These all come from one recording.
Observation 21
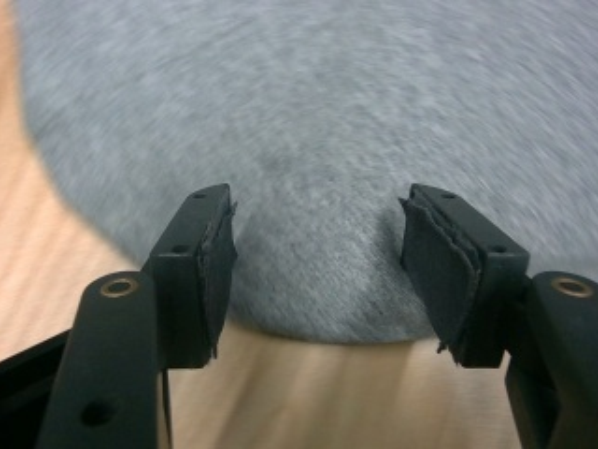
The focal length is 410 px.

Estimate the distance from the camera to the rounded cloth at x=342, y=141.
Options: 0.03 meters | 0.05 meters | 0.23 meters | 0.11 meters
0.11 meters
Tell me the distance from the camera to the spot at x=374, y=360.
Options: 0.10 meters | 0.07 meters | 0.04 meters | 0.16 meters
0.10 meters
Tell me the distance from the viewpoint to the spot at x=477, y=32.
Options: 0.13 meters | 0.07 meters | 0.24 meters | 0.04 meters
0.13 meters
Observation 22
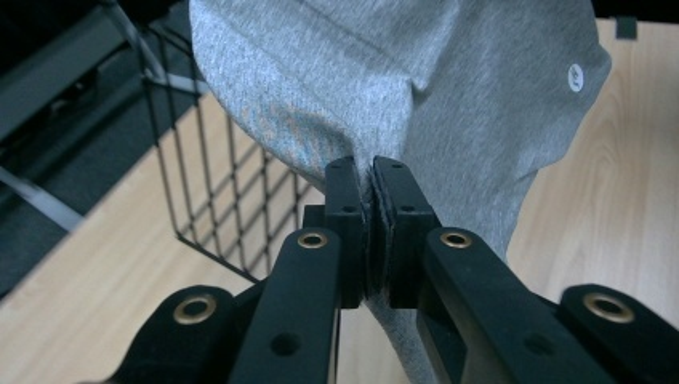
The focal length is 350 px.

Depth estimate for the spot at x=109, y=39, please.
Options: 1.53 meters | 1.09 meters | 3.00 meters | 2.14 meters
1.53 meters
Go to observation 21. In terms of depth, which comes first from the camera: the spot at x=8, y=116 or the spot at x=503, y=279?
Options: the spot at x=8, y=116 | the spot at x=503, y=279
the spot at x=503, y=279
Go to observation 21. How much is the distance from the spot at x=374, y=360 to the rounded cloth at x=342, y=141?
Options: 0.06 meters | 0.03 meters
0.06 meters
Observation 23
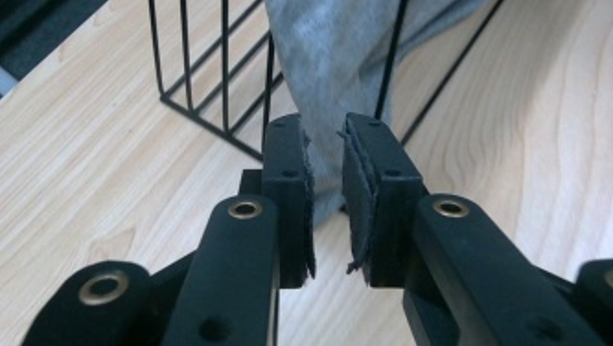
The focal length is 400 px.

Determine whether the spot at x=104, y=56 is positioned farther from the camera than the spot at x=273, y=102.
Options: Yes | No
Yes
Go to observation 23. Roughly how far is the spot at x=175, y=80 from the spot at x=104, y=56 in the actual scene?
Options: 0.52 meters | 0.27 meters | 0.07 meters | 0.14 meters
0.07 meters
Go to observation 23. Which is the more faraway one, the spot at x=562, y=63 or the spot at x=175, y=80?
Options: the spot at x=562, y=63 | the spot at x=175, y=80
the spot at x=175, y=80
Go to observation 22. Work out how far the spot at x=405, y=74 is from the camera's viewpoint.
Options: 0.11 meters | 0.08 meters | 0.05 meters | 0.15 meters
0.15 meters
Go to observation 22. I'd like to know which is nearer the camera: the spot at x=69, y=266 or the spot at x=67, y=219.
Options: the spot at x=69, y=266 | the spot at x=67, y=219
the spot at x=69, y=266
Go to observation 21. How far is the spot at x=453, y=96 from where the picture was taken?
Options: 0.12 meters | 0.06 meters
0.12 meters
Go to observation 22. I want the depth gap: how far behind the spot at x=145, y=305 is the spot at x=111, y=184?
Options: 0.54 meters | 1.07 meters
1.07 meters
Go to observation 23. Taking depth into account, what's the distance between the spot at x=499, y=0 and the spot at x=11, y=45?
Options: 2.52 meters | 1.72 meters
1.72 meters
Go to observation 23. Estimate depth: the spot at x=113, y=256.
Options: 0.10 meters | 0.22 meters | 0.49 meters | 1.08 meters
0.22 meters
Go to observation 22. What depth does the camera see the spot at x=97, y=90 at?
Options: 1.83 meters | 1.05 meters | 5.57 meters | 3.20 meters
1.83 meters
